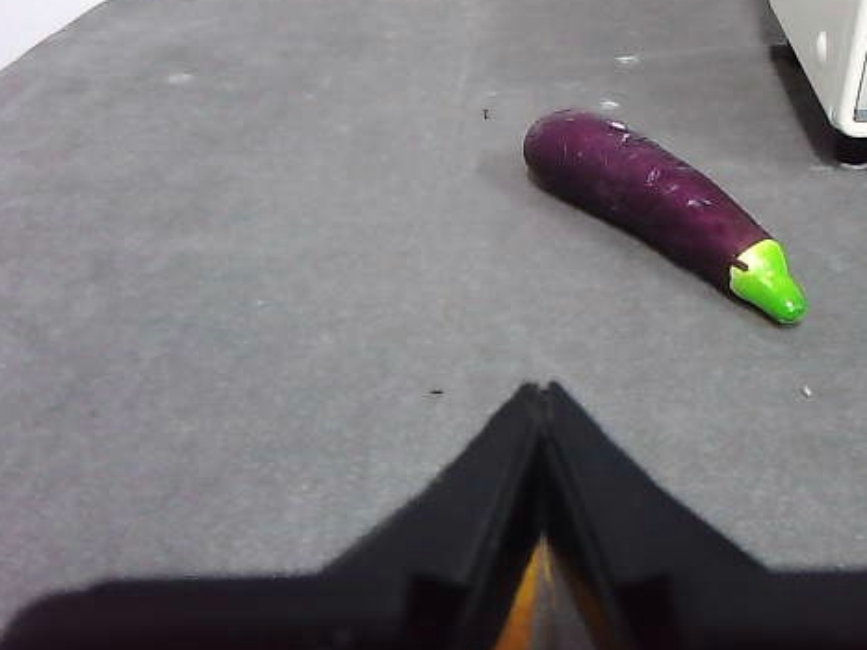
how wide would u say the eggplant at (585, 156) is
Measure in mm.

~38 millimetres

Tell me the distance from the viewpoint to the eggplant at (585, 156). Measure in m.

~0.390 metres

